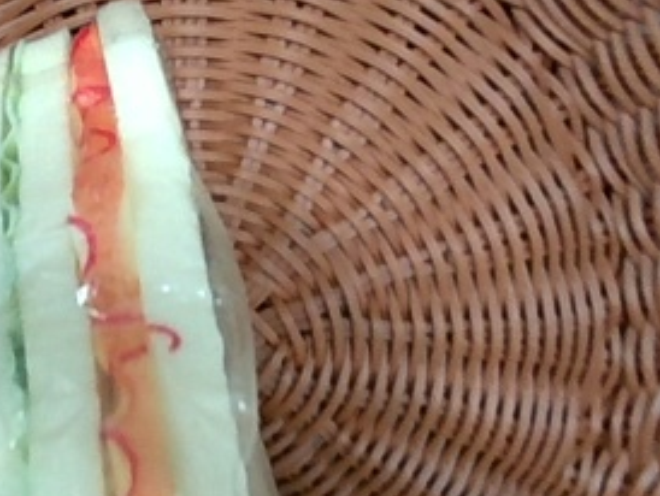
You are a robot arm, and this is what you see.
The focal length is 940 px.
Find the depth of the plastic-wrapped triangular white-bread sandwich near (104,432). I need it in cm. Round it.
15
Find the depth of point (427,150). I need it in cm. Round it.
24
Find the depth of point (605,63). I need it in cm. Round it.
23
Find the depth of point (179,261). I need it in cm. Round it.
16
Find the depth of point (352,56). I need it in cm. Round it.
24
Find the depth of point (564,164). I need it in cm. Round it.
25
